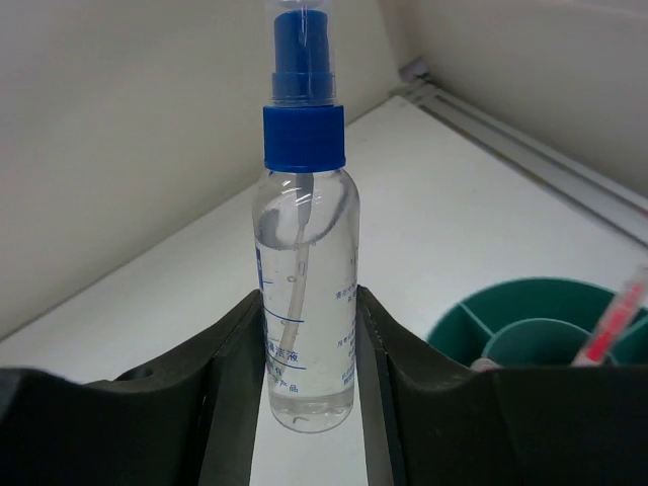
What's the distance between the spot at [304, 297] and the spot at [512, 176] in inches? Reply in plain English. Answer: They're about 15.6in apart.
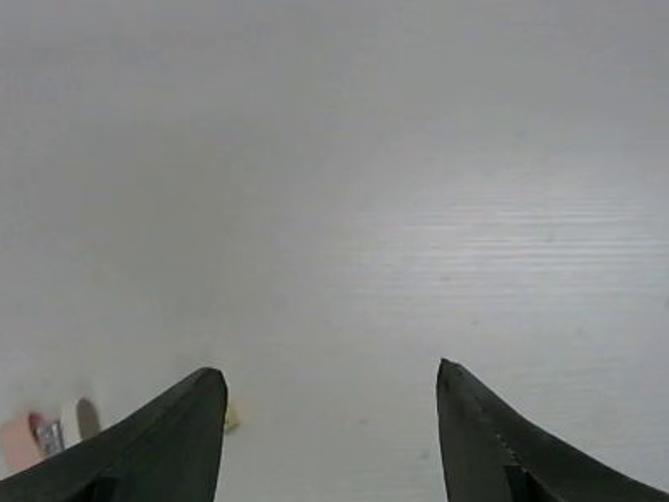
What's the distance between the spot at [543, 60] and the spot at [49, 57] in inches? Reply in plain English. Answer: They're about 11.0in apart.
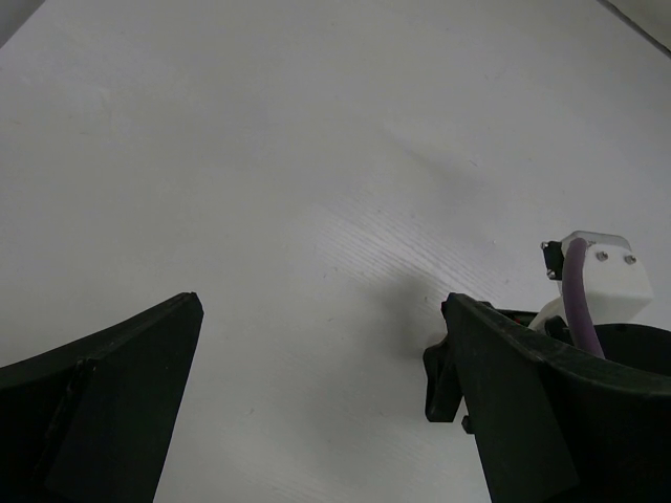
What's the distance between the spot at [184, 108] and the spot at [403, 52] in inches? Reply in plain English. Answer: They're about 8.7in apart.
